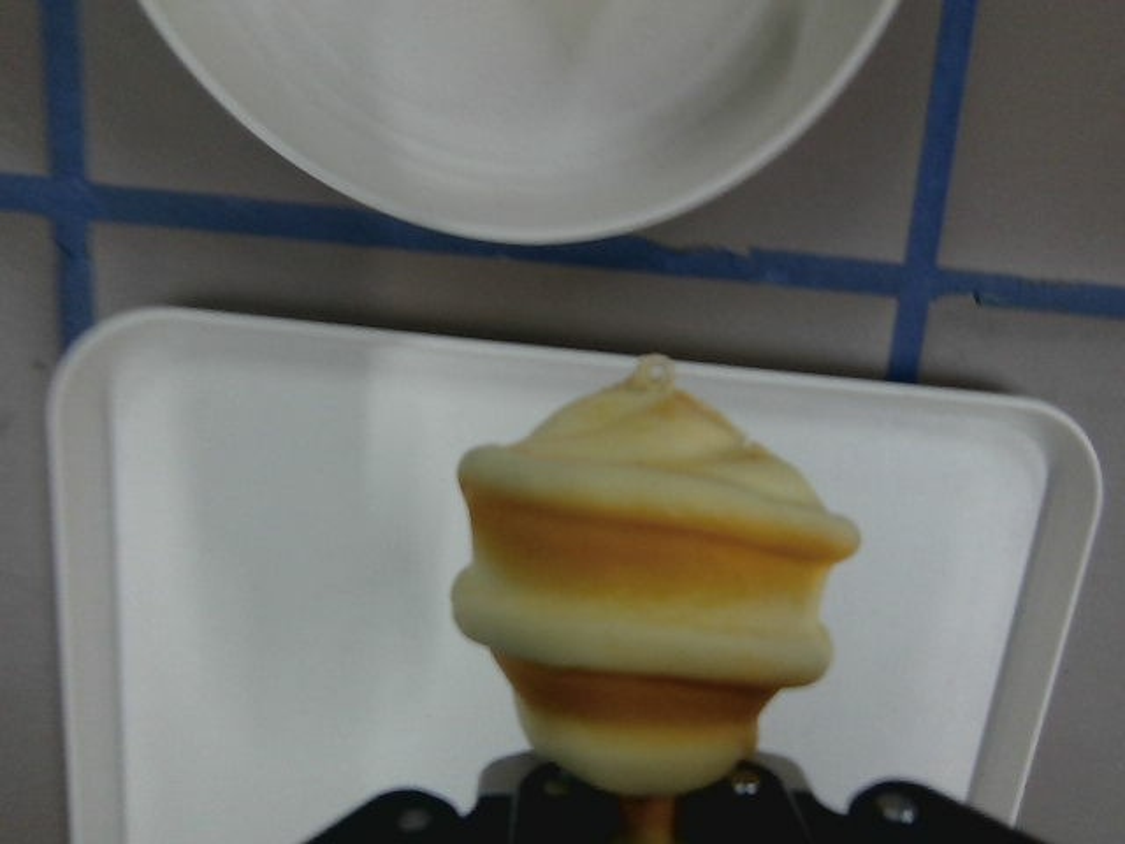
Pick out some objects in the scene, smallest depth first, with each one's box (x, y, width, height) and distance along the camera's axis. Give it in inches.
white bowl: [141, 0, 755, 243], 8.5 in
white rectangular tray: [51, 309, 1049, 535], 9.5 in

